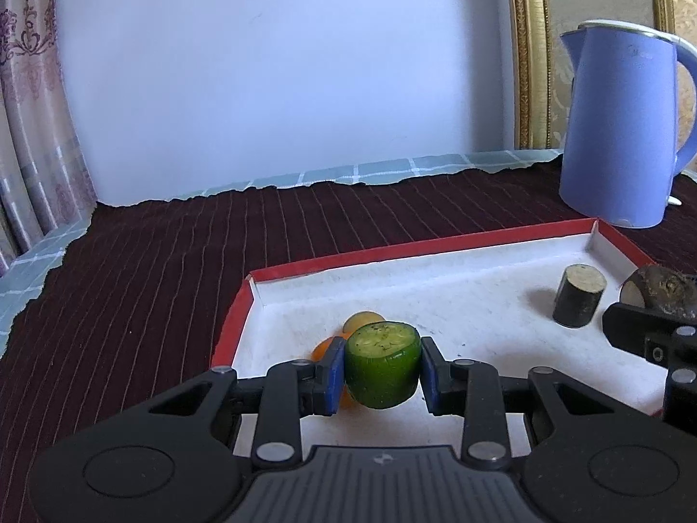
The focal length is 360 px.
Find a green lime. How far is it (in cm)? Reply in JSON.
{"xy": [384, 350], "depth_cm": 13.1}
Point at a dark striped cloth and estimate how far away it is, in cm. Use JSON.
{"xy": [129, 315], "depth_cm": 28.6}
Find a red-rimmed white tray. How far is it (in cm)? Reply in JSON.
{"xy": [480, 294], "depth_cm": 27.2}
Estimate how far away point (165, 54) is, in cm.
66.8
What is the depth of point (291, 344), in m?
0.244
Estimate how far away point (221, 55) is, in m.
0.682
